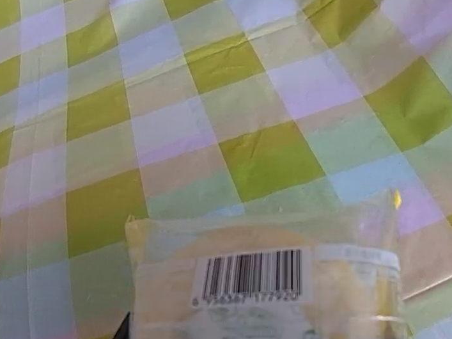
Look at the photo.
(1) Measure the barcode at (277, 274) for me, longest side.
Solution: 2.9 cm
(2) Quick one: depth of the barcode at (277, 274)?
Solution: 9.3 cm
